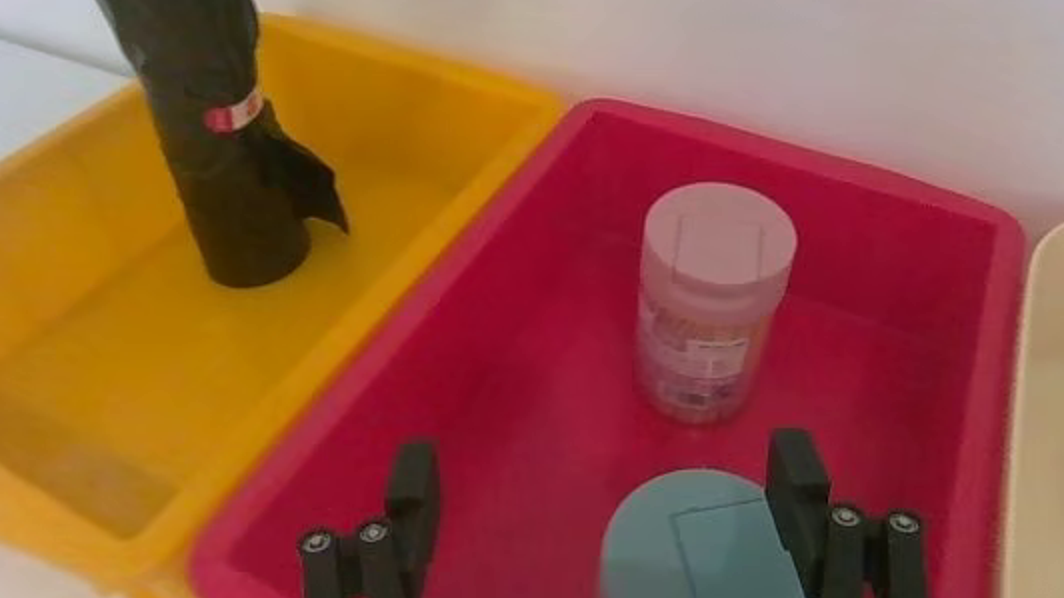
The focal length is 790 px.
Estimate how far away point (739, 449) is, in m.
0.297
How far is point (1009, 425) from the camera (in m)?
0.220
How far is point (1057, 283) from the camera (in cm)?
29.4
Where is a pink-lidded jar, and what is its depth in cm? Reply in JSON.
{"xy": [721, 245], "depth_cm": 25.6}
